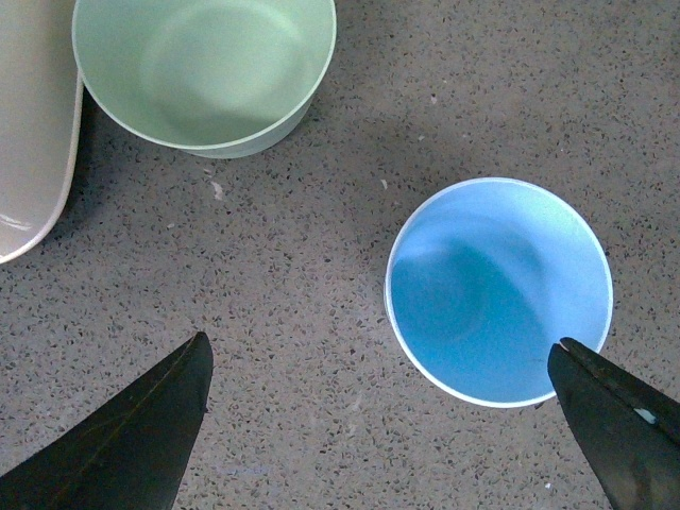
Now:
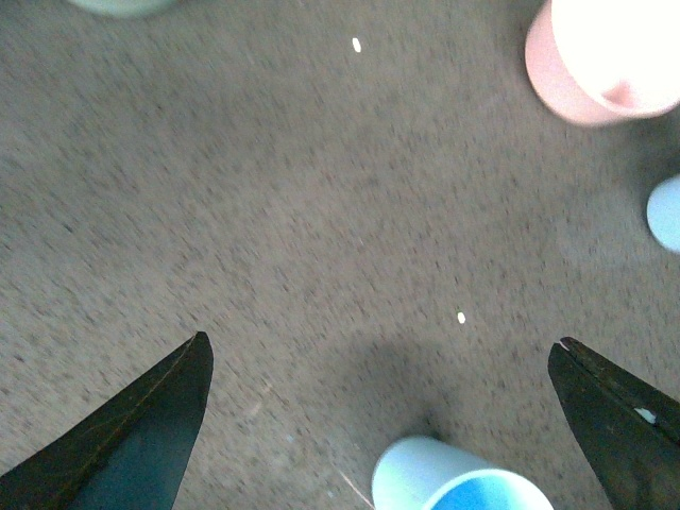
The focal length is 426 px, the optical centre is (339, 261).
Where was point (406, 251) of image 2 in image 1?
hidden
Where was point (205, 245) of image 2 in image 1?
[354, 419]
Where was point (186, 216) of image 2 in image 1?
[330, 385]
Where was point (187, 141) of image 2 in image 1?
[323, 294]
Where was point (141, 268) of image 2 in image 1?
[286, 452]
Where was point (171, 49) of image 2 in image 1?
[296, 186]
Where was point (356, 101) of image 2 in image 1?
hidden
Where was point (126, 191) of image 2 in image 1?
[263, 362]
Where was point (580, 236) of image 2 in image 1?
out of view
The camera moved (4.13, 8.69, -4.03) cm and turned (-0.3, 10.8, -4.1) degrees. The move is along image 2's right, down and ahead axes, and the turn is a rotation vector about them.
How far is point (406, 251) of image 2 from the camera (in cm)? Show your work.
In image 1: hidden, so can't triangulate
Depth by eye ≈ 28.1 cm
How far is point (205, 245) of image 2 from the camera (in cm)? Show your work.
In image 1: (354, 419)
Lens distortion: small
With the camera's turn undone = (354, 419) rotated by (0.3, -10.8, 4.1) degrees = (262, 416)
Disparity in y = 416 - 245 = 171 px
Pixels from centre = 416 - 261 = 155 px
Depth = (focal length · move down - pixels from centre · move ahead) / disparity = (426 · 8.69 - 155 · (-4.03)) / 171 = (3701.94 - (-624.65)) / 171 = 4326.59 / 171 = 25.3 cm
